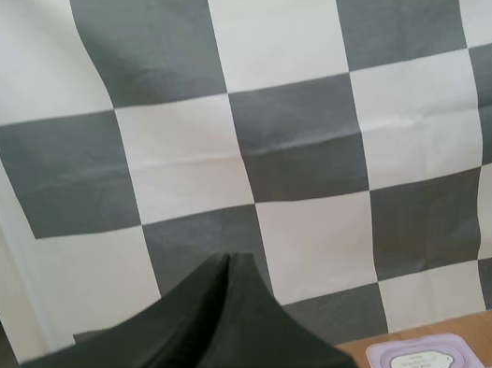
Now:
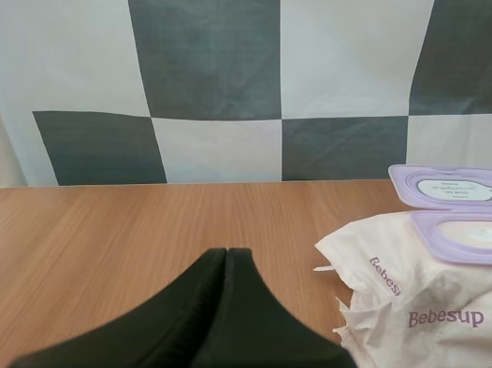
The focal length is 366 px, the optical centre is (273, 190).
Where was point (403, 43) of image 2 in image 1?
[358, 234]
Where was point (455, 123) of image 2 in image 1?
[418, 280]
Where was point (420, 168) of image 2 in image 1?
[391, 344]
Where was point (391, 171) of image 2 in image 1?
[368, 353]
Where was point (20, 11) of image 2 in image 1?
[66, 266]
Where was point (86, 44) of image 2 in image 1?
[116, 279]
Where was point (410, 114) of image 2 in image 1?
[379, 280]
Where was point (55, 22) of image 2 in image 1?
[93, 269]
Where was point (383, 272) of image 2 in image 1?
out of view
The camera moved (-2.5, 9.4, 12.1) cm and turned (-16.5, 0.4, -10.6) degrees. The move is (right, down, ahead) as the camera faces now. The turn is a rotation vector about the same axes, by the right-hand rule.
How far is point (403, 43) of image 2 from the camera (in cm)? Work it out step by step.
In image 1: (358, 234)
Lens distortion: small
Without the rotation = (358, 234) rotated by (16.5, -0.4, 10.6) degrees = (356, 143)
Shift in y = 143 - 43 = 100 px
Pixels from centre = 143 - 190 = -47 px
Depth = (focal length · move down - pixels from centre · move ahead) / shift = (366 · 9.4 - (-47) · 12.1) / 100 = (3440.4 - (-568.7)) / 100 = 4009.1 / 100 = 40.1 cm
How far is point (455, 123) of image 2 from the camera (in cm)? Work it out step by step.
In image 1: (418, 280)
Lens distortion: small
Without the rotation = (418, 280) rotated by (16.5, -0.4, 10.6) degrees = (401, 197)
Shift in y = 197 - 123 = 74 px
Pixels from centre = 197 - 190 = 7 px
Depth = (focal length · move down - pixels from centre · move ahead) / shift = (366 · 9.4 - 7 · 12.1) / 74 = (3440.4 - 84.7) / 74 = 3355.7 / 74 = 45.3 cm
